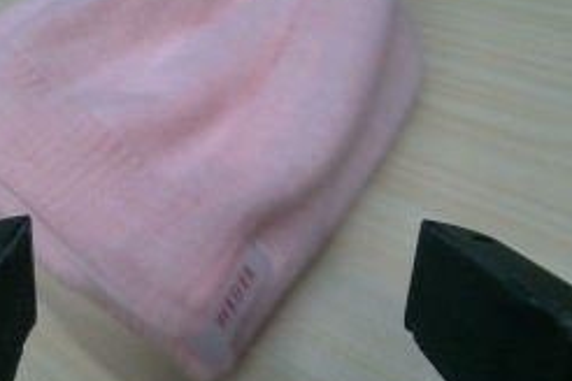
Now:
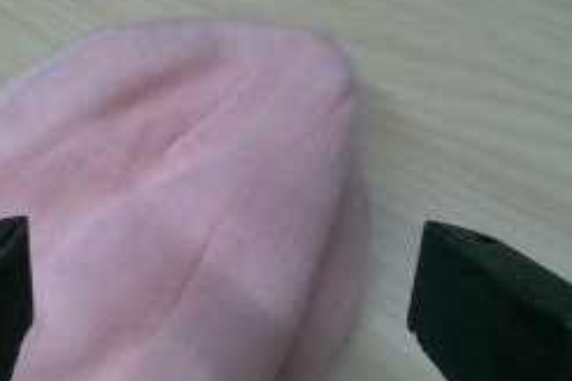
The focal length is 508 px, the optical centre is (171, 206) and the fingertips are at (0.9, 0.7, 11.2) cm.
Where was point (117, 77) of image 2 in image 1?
out of view
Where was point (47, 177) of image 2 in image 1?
[139, 11]
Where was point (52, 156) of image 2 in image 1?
out of view
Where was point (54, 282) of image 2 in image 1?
[156, 77]
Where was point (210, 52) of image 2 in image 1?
out of view
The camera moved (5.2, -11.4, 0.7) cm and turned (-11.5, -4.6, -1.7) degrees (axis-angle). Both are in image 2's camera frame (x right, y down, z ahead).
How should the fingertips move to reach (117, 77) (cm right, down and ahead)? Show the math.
In image 1: out of view, so can't triangulate
Estimated depth ≈ 18.6 cm
Right of the camera = (x - centre x) * depth / focal length = (117 - 171) * 18.6 / 508 = -2.0 cm
Down from the camera = (y - centre y) * depth / focal length = (77 - 206) * 18.6 / 508 = -4.7 cm
Offset = (right, down, depth) - fingertips = (-2.0, -4.7, 18.6) - (0.9, 0.7, 11.2) = (-2.9, -5.4, 7.4) cm
Between the fingers? no
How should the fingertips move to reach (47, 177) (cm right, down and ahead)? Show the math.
In image 1: (139, 11)
Lens distortion: small
Without the rotation = (139, 11) rotated by (11.5, 4.6, 1.7) degrees = (187, -118)
Parallax in y = -118 - 177 = -295 px
Pixels from centre = -118 - 206 = -324 px
Depth = (focal length * move down - pixels from centre * move ahead) / parallax = (508 * (-11.4) - (-324) * 0.7) / (-295) = (-5791.2 - (-226.8)) / (-295) = -5564.4 / (-295) = 18.9 cm
Right of the camera = (x - centre x) * depth / focal length = (47 - 171) * 18.9 / 508 = -4.6 cm
Down from the camera = (y - centre y) * depth / focal length = (177 - 206) * 18.9 / 508 = -1.1 cm
Offset = (right, down, depth) - fingertips = (-4.6, -1.1, 18.9) - (0.9, 0.7, 11.2) = (-5.5, -1.8, 7.7) cm
Between the fingers? no
